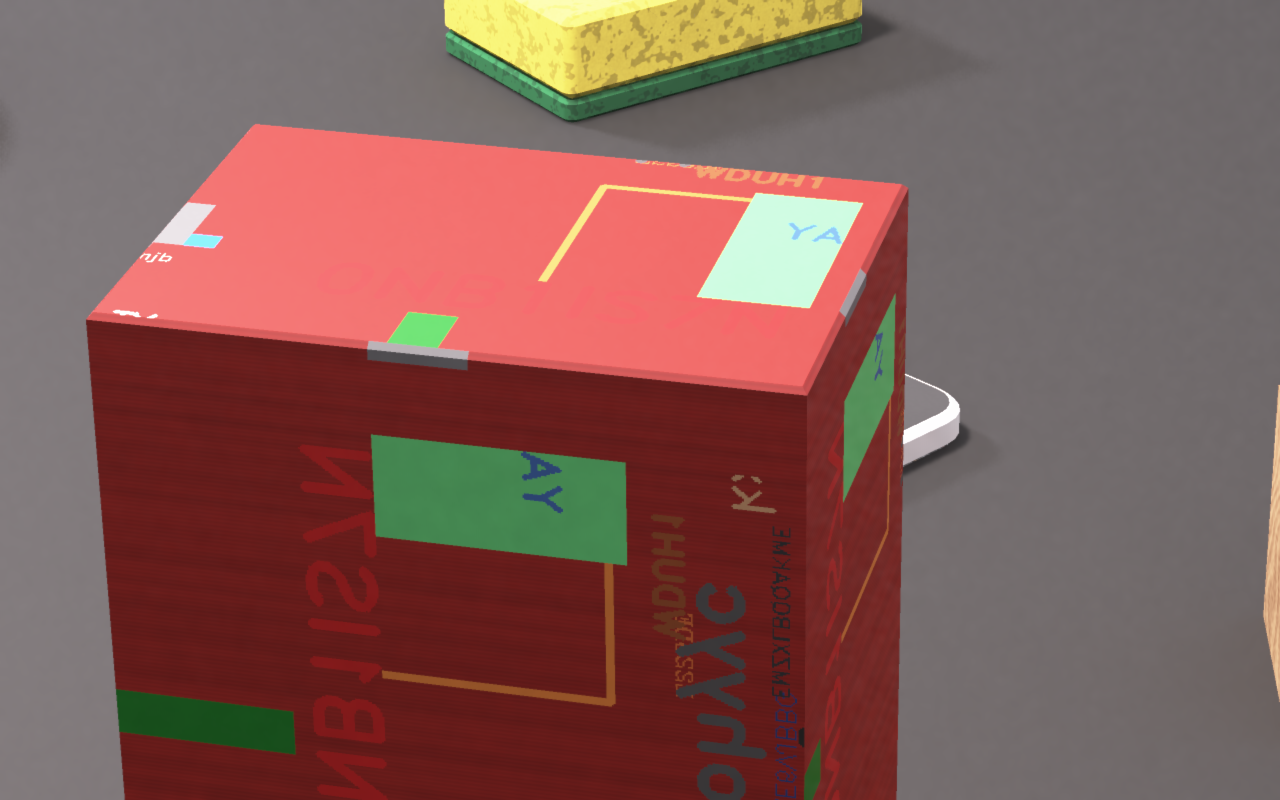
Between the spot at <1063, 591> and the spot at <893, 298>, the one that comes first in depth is the spot at <893, 298>.
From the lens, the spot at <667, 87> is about 102.5 cm away.
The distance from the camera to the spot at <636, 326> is 51.6 cm.
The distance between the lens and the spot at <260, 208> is 54.9 cm.
